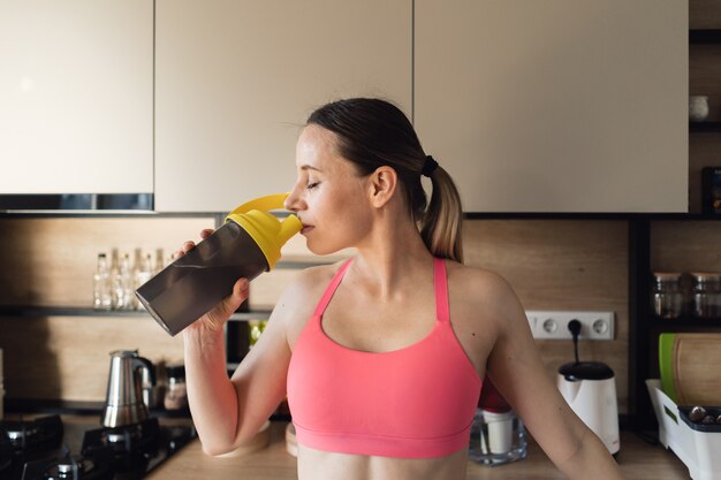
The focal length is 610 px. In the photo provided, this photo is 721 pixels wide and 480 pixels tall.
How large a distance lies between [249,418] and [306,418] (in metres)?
0.15

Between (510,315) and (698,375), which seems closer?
(510,315)

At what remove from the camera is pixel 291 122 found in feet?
5.10

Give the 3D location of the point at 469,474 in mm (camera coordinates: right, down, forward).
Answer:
(268, 578, 1494)

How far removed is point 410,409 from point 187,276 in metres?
0.41

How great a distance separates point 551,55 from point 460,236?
2.03ft

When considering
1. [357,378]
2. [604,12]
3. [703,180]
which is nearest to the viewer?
[357,378]

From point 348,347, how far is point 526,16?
3.21ft

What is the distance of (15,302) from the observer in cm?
207

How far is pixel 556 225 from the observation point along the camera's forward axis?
188 centimetres

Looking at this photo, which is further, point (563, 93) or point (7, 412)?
point (7, 412)

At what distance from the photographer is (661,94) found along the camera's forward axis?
4.94 ft

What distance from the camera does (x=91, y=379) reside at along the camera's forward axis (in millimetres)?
2043

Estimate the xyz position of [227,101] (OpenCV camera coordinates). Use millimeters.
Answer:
(-343, -357, 1568)

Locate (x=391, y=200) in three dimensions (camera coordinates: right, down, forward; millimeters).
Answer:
(55, -71, 1097)

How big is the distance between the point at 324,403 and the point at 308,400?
3 centimetres

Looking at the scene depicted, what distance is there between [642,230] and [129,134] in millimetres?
1448

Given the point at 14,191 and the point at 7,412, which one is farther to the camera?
the point at 7,412

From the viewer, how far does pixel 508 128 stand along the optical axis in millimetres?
1523

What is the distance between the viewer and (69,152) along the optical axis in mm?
1622

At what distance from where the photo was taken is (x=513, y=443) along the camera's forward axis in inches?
62.5

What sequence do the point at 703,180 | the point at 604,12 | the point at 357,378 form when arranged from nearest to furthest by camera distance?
the point at 357,378
the point at 604,12
the point at 703,180

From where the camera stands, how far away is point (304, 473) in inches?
42.0
